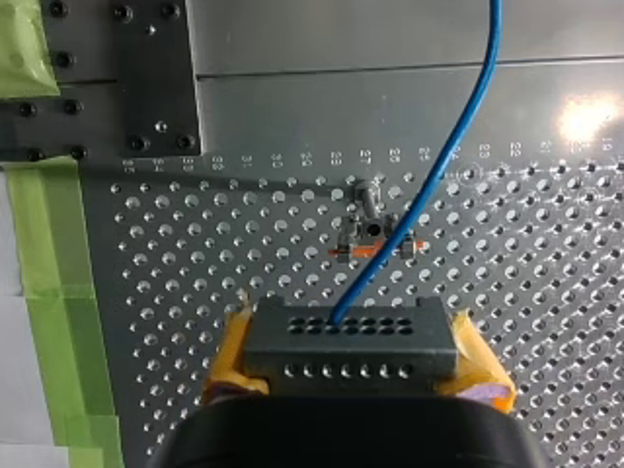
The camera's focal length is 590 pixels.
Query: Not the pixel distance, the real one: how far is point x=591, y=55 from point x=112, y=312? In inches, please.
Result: 14.5 in
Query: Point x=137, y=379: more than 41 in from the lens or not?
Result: no
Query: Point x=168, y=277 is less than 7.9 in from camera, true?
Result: no
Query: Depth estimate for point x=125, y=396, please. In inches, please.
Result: 17.4 in
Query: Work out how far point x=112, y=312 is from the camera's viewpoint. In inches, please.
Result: 16.8 in
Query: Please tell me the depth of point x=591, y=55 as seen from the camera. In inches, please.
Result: 14.7 in
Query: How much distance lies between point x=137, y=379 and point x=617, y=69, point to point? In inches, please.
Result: 15.5 in
